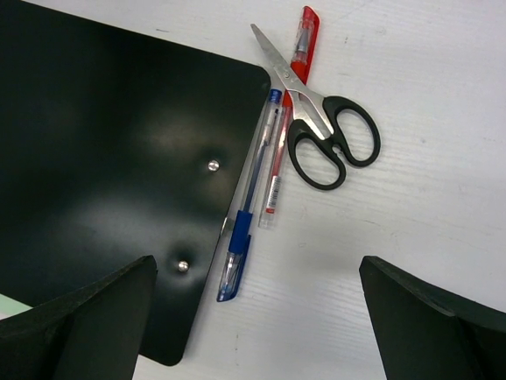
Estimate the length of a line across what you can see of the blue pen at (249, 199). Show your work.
Physical size ≈ 14.7 cm
Opposite edges: (226, 300), (275, 90)
Apparent size = √((275 - 226)² + (300 - 90)²) = 216 px
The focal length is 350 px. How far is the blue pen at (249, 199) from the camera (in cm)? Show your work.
Depth = focal length × physical size / apparent size = 350 × 14.7 / 216 = 23.8 cm
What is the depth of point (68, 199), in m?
0.25
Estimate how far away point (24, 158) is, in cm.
25.6
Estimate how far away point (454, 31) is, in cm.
21.6
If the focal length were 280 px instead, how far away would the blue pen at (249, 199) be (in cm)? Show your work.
Depth = focal length × physical size / apparent size = 280 × 14.7 / 216 = 19.1 cm
